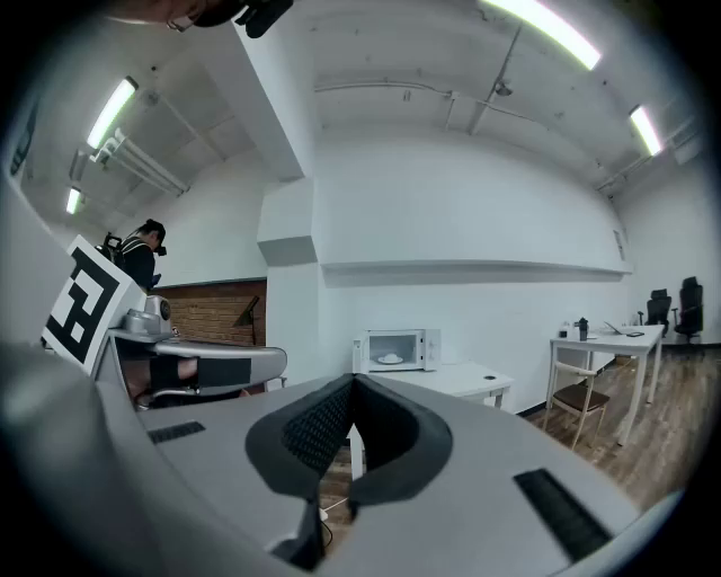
Q: From the camera, how far is the microwave located at <393, 349>? A rough figure will do.
A: Close to 103 cm.
Q: Which one's nearer, the point at <495, 152> or the point at <491, 379>?
A: The point at <491, 379> is nearer.
Q: How long would a straight line from the point at <295, 245> to the microwave located at <393, 349> be? A rough figure will do.
A: Estimated: 92 cm.
